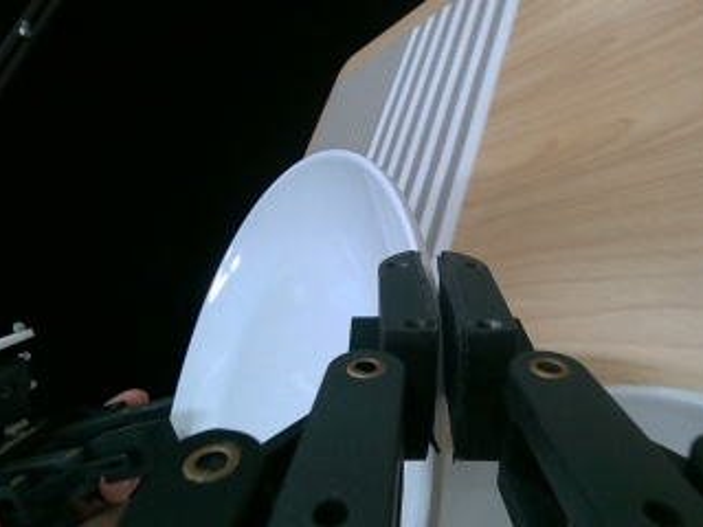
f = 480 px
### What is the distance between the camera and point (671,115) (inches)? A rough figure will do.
Looking through the camera, point (671,115) is about 8in away.

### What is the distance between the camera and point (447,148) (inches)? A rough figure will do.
Looking through the camera, point (447,148) is about 13in away.

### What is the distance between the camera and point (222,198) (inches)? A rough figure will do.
Looking through the camera, point (222,198) is about 43in away.

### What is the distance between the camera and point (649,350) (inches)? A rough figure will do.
Looking through the camera, point (649,350) is about 7in away.

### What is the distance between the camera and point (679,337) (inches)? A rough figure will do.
Looking through the camera, point (679,337) is about 6in away.

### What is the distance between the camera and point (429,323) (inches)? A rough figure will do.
Looking through the camera, point (429,323) is about 3in away.

